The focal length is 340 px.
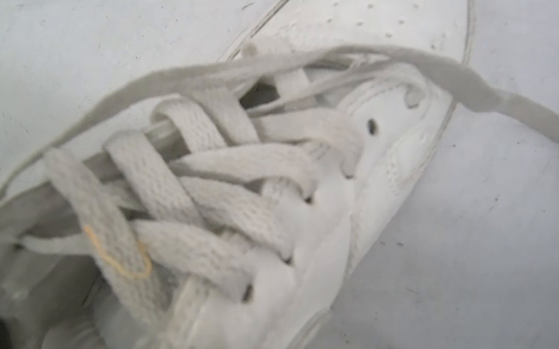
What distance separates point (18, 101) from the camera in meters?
0.185

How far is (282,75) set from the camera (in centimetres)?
10.4

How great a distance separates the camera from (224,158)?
0.085 meters

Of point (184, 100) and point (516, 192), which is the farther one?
point (516, 192)

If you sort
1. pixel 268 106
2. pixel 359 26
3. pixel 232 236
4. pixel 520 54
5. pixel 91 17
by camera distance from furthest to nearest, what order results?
pixel 91 17
pixel 520 54
pixel 359 26
pixel 268 106
pixel 232 236

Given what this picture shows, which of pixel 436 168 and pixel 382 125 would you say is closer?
pixel 382 125

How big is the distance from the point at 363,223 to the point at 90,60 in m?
0.178

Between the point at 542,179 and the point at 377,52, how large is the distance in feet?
0.318

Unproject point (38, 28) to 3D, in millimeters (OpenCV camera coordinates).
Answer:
(-152, -86, 202)

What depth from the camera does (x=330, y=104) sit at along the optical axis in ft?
0.351

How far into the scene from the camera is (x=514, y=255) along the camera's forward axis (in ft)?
0.487

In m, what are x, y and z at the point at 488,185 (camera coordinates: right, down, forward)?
(0.087, 0.006, 0.158)

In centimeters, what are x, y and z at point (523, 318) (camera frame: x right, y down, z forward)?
(9.4, 5.4, 14.1)

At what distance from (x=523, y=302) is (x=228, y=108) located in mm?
136

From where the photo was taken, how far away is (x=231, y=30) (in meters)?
0.190

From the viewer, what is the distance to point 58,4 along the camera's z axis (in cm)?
20.7

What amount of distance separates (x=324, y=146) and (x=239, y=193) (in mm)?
28

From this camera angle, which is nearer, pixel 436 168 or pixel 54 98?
pixel 436 168

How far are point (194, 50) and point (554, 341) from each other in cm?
20.2

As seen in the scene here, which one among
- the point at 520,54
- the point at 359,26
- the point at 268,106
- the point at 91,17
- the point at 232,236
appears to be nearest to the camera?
the point at 232,236

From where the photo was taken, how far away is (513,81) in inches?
6.79

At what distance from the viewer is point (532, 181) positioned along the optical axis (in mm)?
158

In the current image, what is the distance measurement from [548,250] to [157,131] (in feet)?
0.516
